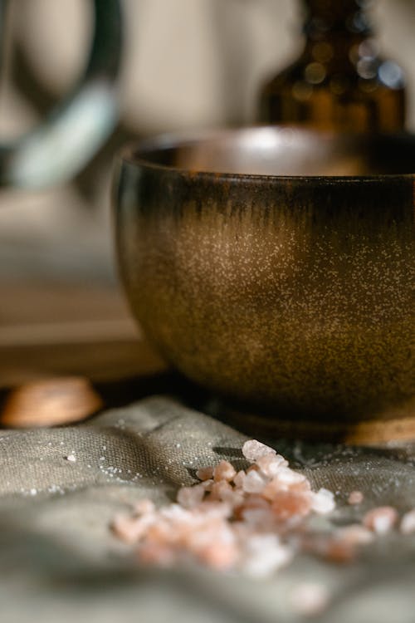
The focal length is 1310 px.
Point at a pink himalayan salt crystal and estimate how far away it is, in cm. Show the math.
Position in the image: (265, 555)
Edges: (242, 561), (290, 548)
Size in the image = sqrt((290 - 242)^2 + (561 - 548)^2) = 50 px
Actual size: about 1.2 cm
Distance = focal length * actual size / size in the image = 1310 * 1.2 / 50 = 31.4 cm
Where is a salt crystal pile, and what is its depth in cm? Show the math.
Position in the image: (250, 522)
Edges: (113, 524), (414, 519)
Size in the image = sqrt((414 - 113)^2 + (524 - 519)^2) = 301 px
Actual size: about 7.6 cm
Distance = focal length * actual size / size in the image = 1310 * 7.6 / 301 = 33.1 cm
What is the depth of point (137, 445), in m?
0.381
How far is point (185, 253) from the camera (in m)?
0.378
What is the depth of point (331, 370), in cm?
37.2
